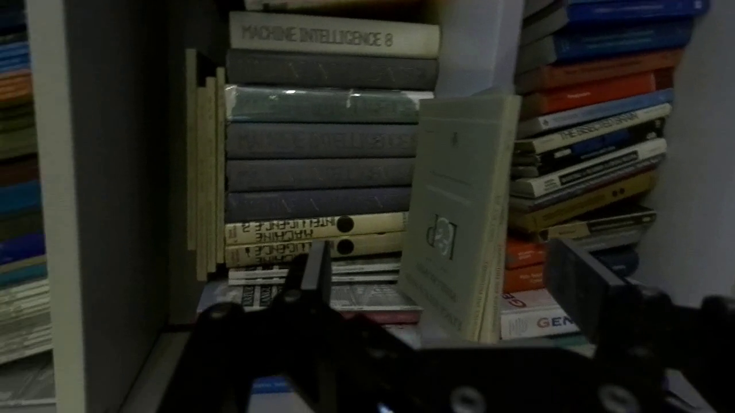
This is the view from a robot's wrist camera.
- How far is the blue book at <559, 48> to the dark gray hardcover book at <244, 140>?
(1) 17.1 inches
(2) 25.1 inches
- (1)
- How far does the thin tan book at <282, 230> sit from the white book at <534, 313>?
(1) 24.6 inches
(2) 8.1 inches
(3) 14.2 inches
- (3)
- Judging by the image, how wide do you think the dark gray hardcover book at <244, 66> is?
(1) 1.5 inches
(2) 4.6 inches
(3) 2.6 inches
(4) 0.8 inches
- (1)
